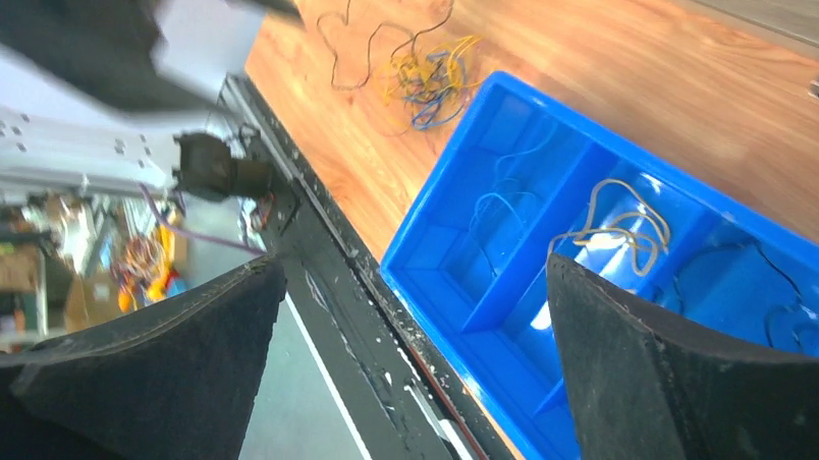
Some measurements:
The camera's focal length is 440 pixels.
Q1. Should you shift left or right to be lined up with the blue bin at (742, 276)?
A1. right

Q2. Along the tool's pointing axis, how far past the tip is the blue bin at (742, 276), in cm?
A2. about 7 cm

